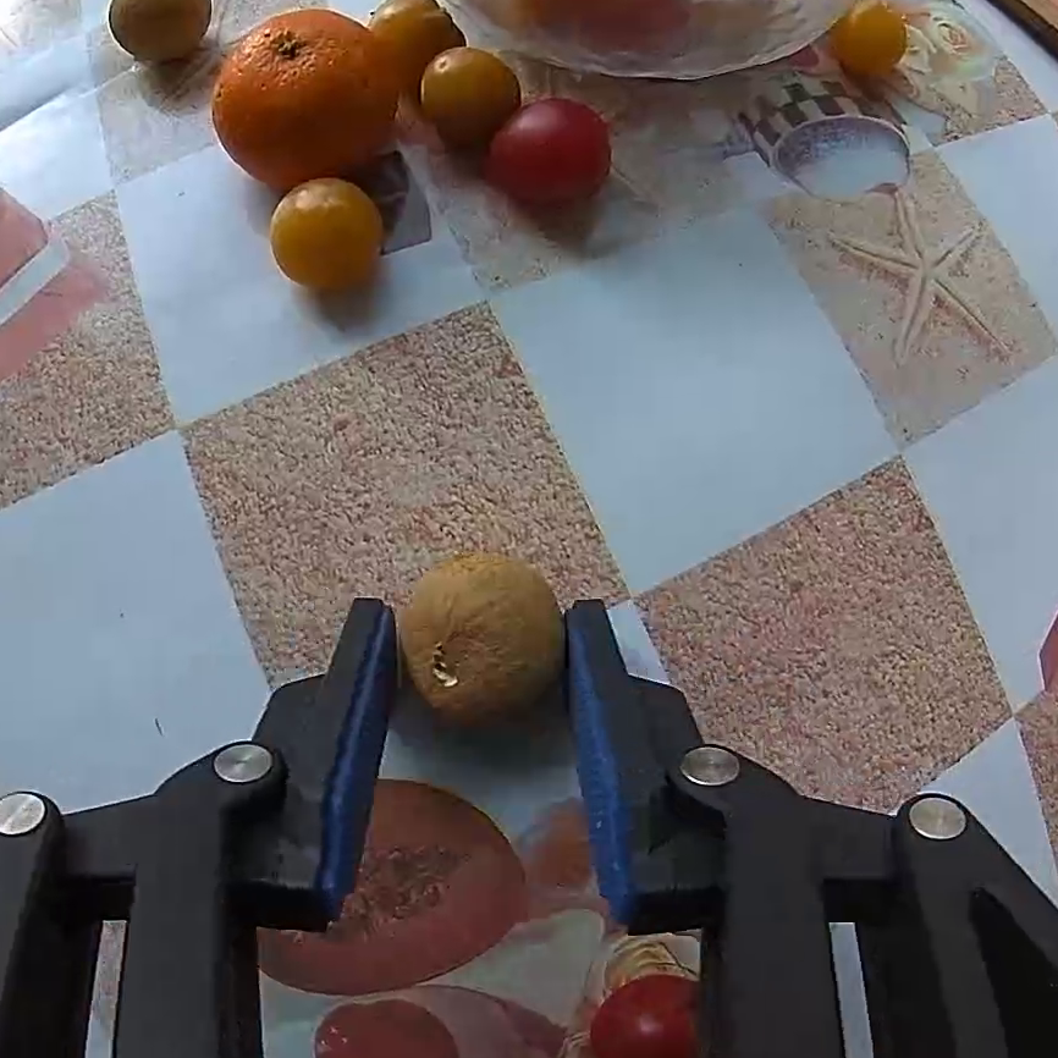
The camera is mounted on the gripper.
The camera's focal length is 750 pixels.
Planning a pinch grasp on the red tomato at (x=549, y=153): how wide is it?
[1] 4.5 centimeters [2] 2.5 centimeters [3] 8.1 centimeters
2
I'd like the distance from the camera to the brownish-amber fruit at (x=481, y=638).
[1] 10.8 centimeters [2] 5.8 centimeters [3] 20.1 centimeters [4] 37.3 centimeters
1
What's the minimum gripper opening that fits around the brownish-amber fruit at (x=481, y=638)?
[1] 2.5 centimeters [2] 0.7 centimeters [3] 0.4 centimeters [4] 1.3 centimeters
1
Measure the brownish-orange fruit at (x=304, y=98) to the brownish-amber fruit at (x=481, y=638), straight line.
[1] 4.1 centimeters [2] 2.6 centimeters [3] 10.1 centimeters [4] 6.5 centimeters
3
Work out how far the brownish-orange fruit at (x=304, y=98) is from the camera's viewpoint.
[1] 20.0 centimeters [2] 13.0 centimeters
2
